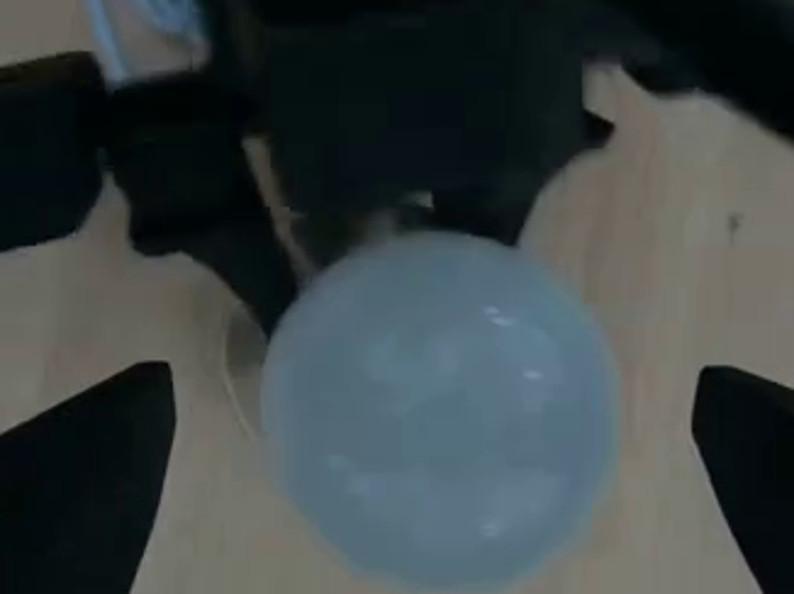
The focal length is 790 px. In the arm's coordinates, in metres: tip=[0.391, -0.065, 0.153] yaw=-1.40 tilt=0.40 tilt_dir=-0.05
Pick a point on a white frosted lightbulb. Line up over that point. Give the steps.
White frosted lightbulb: pixel (439, 402)
Spot straight below the gripper: (416, 382)
Offset right in the picture ≈ 0.003 m
Offset up in the picture ≈ -0.004 m
Picture right, in the arm's axes = (cos(yaw), sin(yaw)) = (cos(-1.40), sin(-1.40)) = (0.170, -0.985)
Picture up, in the arm's axes = (-sin(yaw), cos(yaw)) = (0.985, 0.170)
Move = offset right × picture right + offset up × picture up = 0.003 × (0.170, -0.985) + (-0.004) × (0.985, 0.170) = (-0.003, -0.004) m
Goal = tip + move = (0.391, -0.065) + (-0.003, -0.004) = (0.388, -0.069) m
Distance to move = √((-0.003)² + (-0.004)²) = 0.005 m
Lined up before the move (within 0.02 m)? 0.005 < 0.02, so yes
